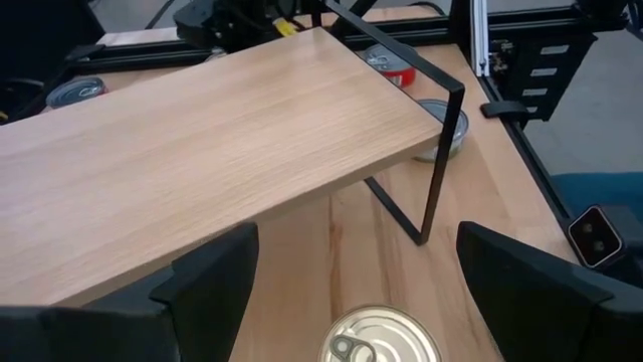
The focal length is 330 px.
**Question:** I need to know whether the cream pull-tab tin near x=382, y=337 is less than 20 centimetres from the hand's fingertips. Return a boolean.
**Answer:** true

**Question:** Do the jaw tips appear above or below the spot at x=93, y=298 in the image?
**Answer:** above

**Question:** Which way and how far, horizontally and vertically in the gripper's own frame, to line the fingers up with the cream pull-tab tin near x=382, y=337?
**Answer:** right by 3.1 centimetres; down by 12.7 centimetres

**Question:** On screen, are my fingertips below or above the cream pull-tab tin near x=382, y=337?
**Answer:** above

